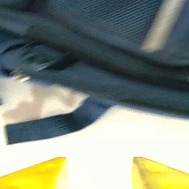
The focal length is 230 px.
The distance from the gripper fingertips to the bag near 116,3 is what, in metres? Answer: Measured from the fingertips, the bag near 116,3 is 0.121 m away.
Check the distance from my fingertips to the loose dark strap near 56,122. I need it in metres. Answer: The loose dark strap near 56,122 sits 0.170 m from the gripper's fingertips.
